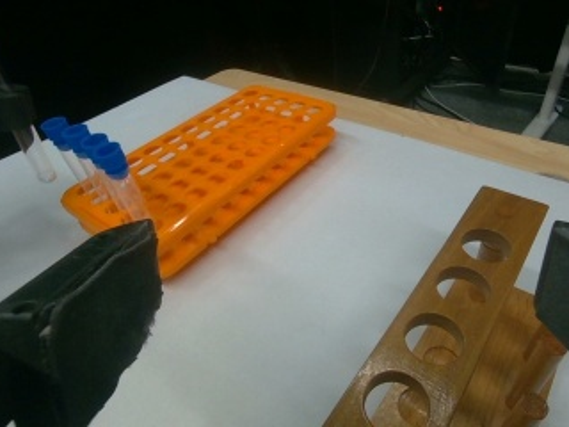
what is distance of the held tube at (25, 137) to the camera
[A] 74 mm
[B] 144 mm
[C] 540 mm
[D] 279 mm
D
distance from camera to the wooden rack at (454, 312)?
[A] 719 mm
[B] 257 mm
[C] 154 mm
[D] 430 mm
C
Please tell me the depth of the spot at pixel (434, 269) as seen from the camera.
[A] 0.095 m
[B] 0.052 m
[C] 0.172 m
C
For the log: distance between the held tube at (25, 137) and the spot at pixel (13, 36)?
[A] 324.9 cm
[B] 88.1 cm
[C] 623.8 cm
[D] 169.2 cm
B
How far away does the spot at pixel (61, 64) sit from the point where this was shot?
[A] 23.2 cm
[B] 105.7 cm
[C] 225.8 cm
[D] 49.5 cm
B
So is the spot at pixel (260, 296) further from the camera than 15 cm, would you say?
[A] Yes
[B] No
A
